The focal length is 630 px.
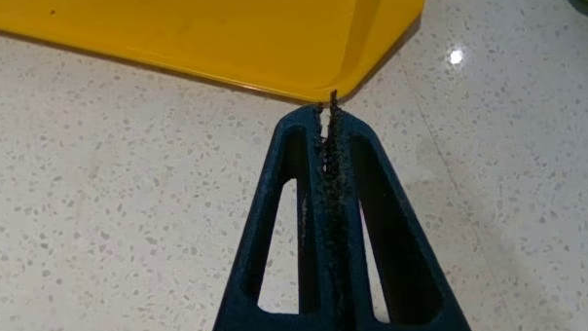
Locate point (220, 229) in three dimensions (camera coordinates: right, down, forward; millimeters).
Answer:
(-40, 34, 332)

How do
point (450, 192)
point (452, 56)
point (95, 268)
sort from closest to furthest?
point (95, 268), point (450, 192), point (452, 56)

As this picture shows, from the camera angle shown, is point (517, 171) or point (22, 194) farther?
point (517, 171)

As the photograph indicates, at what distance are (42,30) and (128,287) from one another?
0.160m

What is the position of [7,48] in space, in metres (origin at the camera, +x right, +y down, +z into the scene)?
(-0.171, -0.070, 0.362)

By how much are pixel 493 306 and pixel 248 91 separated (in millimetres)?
177

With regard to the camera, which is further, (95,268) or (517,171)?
(517,171)

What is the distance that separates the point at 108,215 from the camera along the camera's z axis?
0.329 meters

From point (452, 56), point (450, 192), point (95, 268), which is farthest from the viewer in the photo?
point (452, 56)

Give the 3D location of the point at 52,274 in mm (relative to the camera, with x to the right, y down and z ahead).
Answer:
(-125, 56, 315)

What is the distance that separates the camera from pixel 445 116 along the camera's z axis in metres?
0.369

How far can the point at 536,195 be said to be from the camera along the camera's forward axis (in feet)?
1.166

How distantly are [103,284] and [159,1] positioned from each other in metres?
0.176

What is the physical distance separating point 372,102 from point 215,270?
0.435 feet

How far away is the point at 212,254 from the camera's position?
328 mm

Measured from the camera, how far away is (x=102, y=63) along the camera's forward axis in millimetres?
363

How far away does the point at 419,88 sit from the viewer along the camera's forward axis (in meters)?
0.374

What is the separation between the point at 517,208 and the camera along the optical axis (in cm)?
35.1

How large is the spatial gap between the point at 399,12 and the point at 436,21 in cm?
4.6

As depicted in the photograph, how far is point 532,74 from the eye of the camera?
383 millimetres

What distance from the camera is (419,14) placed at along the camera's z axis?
358 millimetres

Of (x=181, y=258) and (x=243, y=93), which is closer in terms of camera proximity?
(x=181, y=258)

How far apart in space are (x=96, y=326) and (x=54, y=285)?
3.1 centimetres
